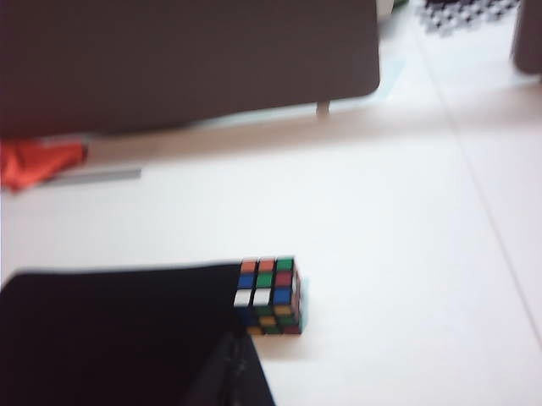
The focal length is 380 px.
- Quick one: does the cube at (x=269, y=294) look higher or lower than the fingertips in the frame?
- The cube at (x=269, y=294) is higher in the frame.
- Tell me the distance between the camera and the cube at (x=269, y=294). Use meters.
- 0.365 metres from the camera.
